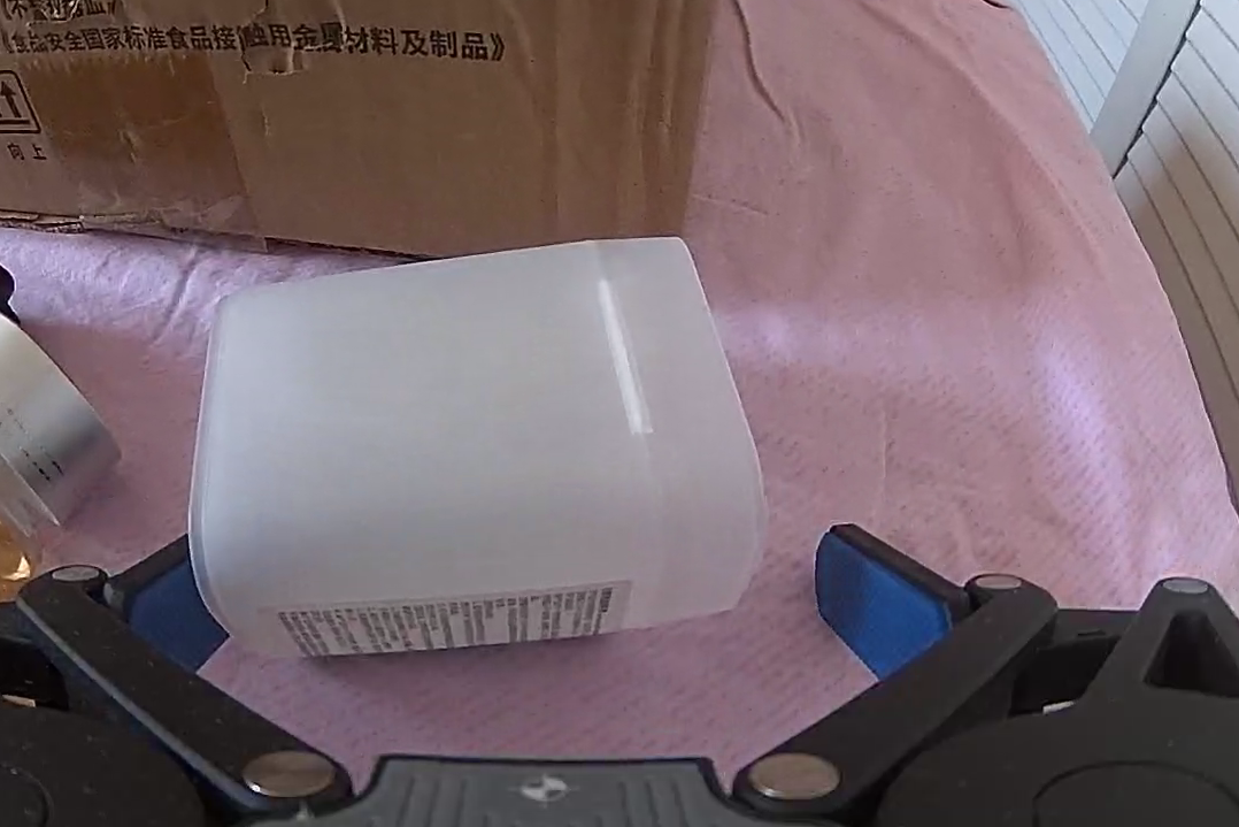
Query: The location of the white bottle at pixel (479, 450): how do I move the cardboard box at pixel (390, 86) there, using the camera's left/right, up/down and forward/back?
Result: Right 21 mm, down 61 mm, back 52 mm.
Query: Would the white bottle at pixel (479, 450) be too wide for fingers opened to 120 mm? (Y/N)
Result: N.
